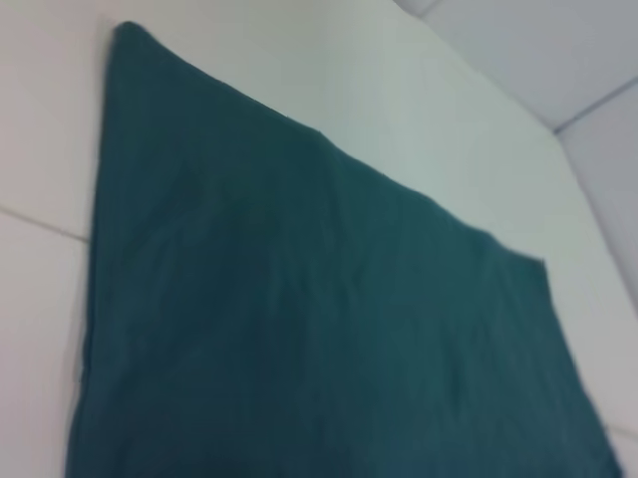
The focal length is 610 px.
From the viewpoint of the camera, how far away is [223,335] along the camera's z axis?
0.33m

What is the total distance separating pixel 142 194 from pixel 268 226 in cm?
9.1

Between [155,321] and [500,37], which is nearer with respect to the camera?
[155,321]

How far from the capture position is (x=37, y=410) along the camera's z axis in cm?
24.9

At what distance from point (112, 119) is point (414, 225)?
0.922ft

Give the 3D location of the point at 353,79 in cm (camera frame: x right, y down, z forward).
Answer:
(4.1, -16.5, 61.4)

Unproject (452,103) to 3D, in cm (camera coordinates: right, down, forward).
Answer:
(17.6, -17.7, 77.0)

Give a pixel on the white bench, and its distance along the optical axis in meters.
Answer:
(429, 110), 0.705 meters

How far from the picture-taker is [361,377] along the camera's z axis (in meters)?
0.39

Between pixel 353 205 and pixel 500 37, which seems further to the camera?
pixel 500 37

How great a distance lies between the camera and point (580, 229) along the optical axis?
33.61 inches

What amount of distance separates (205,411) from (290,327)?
8.8cm

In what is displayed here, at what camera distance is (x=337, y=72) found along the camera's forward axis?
597 mm

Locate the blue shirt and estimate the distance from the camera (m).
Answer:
[319, 339], 0.380 m

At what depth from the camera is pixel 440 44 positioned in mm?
868

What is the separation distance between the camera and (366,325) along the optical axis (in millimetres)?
419

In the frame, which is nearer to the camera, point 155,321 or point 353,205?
point 155,321

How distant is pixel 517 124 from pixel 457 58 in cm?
13.7

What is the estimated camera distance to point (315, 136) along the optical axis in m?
0.50
